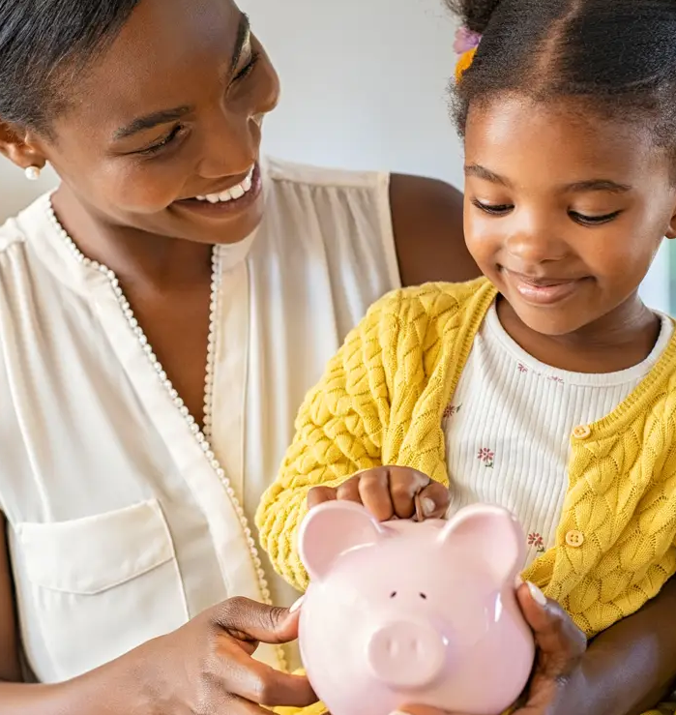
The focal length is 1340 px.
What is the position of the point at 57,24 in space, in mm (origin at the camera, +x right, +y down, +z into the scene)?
(-270, -320, 1291)

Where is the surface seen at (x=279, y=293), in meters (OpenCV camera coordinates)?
(-0.07, -0.08, 1.59)

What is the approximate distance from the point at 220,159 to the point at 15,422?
388 millimetres

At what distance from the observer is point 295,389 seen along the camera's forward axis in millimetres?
1572

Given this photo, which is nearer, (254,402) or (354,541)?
(354,541)

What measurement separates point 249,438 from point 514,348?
1.20 ft

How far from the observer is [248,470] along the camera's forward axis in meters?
1.51

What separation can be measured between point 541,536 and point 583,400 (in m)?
0.13

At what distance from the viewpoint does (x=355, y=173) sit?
1.70 metres

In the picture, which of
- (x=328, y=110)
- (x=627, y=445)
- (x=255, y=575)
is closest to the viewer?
(x=627, y=445)

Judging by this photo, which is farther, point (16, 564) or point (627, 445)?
point (16, 564)

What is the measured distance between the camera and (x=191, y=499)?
4.90 feet

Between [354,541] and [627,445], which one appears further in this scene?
[627,445]

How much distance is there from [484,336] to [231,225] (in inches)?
11.2

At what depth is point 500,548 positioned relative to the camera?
0.95 meters

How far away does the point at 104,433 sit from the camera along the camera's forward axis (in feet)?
4.88

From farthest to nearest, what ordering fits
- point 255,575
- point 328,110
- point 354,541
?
point 328,110, point 255,575, point 354,541

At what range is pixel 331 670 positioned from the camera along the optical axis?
95cm

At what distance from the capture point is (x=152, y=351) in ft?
5.02

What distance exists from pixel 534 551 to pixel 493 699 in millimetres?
289

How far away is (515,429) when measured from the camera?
4.13ft

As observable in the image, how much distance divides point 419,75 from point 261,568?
4964 mm

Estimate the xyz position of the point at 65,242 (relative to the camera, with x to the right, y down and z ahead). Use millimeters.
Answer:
(-316, -133, 1553)
